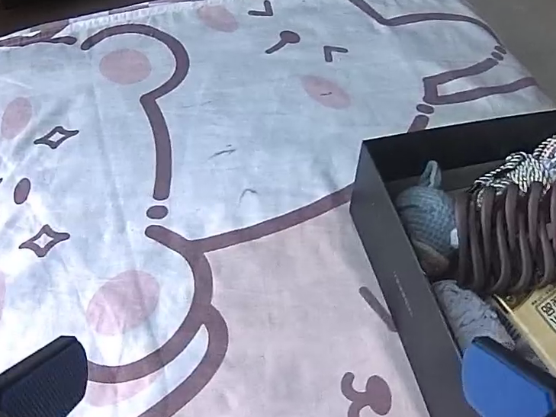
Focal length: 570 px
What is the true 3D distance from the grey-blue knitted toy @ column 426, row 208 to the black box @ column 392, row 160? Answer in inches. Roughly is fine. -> Roughly 2 in in a straight line.
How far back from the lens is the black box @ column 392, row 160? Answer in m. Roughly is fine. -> I'd say 0.36 m.
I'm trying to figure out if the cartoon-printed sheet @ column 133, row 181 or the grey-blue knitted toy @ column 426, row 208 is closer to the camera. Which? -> The grey-blue knitted toy, by the look of it.
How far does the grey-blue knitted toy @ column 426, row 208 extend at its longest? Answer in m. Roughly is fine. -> It measures roughly 0.05 m.
